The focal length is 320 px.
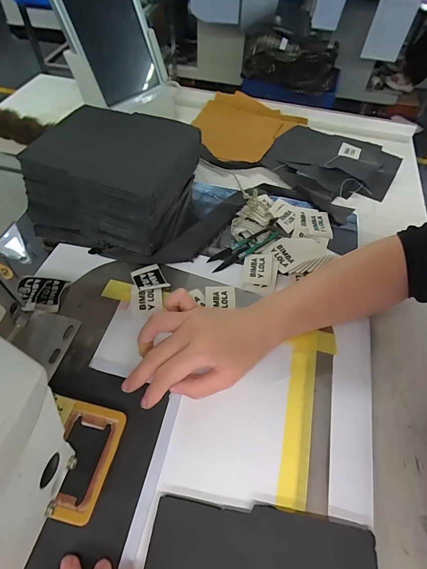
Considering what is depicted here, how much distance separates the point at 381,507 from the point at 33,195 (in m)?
0.483

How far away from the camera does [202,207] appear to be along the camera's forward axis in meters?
0.512

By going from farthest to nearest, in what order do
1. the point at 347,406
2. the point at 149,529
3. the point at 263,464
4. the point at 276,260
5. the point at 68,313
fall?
the point at 276,260
the point at 68,313
the point at 347,406
the point at 263,464
the point at 149,529

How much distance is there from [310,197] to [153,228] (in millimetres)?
261

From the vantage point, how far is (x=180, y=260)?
0.404m

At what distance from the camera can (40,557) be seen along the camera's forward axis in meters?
0.239

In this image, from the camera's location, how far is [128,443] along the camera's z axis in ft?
0.962

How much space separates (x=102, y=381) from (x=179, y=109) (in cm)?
54.7

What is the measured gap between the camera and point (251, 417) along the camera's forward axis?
0.309 m

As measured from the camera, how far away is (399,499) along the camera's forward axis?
0.947 feet

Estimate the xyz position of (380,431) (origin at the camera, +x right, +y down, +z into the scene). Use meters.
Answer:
(0.165, 0.146, 0.320)

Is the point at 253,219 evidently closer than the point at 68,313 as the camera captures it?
No

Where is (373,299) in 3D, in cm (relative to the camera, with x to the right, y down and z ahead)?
(17.5, 1.7, 35.4)

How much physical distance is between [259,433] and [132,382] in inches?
4.99

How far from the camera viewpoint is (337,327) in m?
0.356

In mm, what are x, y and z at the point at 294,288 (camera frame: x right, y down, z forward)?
(87, 5, 349)

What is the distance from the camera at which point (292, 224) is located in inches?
17.74

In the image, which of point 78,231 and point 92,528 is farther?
point 78,231

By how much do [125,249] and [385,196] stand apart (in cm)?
43.1

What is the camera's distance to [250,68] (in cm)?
188.2

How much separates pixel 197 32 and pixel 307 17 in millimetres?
787

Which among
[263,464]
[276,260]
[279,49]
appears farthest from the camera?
[279,49]

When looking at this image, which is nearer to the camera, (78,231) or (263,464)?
(263,464)
